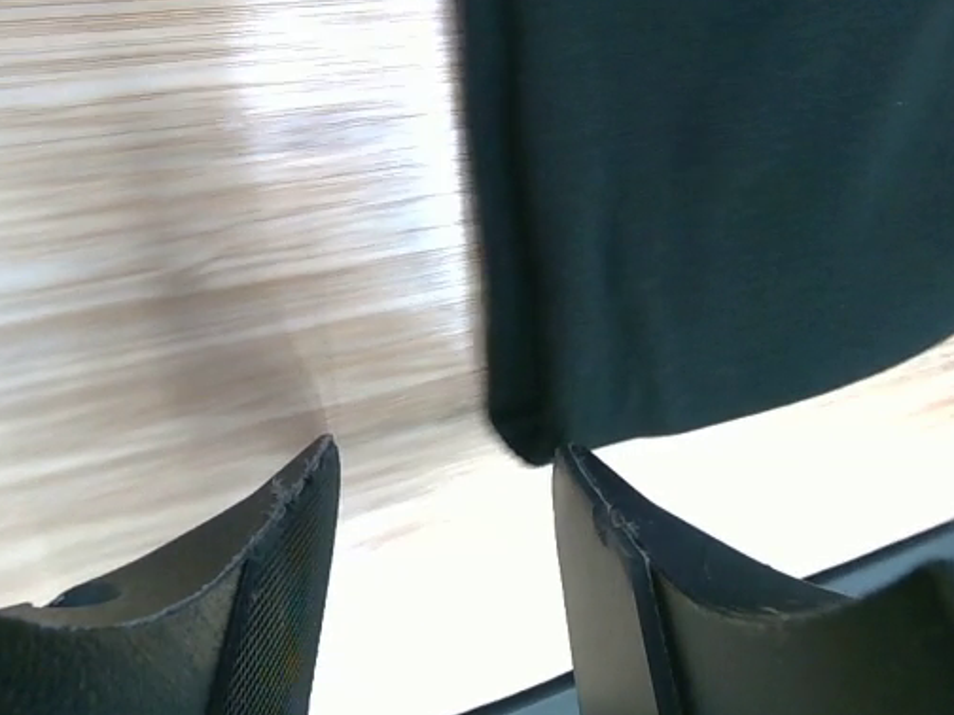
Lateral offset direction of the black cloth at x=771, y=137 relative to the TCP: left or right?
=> right
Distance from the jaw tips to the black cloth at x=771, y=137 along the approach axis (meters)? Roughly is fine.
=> 0.06
